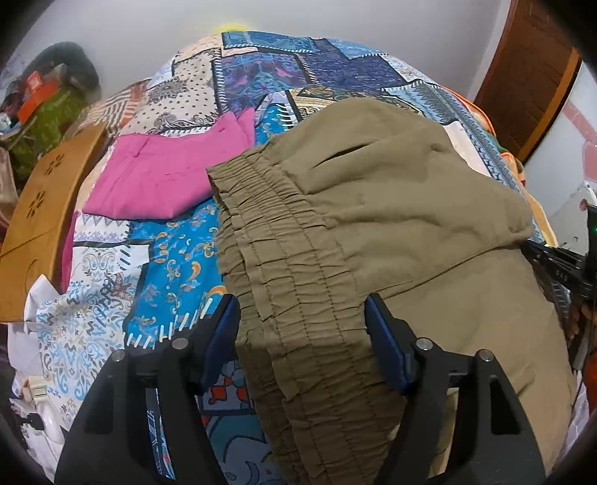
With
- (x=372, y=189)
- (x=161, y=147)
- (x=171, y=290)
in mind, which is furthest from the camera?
(x=161, y=147)

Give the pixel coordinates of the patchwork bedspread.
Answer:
[175,268]

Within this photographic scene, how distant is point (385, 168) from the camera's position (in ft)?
0.492

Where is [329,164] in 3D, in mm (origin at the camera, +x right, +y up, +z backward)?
(20, 53, -152)

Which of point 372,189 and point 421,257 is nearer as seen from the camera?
point 421,257

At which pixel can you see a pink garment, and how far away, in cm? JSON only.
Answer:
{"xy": [168, 175], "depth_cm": 25.4}

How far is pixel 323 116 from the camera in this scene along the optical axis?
19.8 cm

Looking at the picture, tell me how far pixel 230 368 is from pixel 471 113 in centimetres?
60.7

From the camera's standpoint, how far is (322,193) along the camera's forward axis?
0.480 ft

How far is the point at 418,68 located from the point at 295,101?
181.3 cm

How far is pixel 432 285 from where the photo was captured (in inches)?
4.57

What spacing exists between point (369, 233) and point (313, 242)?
3.2 cm

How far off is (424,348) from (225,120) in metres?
0.342

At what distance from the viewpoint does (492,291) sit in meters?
0.112

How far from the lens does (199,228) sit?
0.190 meters

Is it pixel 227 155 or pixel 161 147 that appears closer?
pixel 227 155

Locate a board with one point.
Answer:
(40, 209)

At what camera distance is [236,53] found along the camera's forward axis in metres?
0.386

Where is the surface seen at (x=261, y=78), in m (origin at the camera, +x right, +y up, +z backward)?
(-0.082, 0.338, -0.385)

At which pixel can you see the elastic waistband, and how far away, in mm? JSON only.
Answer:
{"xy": [284, 268], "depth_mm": 114}

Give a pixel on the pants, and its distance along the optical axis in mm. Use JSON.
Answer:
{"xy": [391, 209], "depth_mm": 130}

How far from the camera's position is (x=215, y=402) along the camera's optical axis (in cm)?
9.3
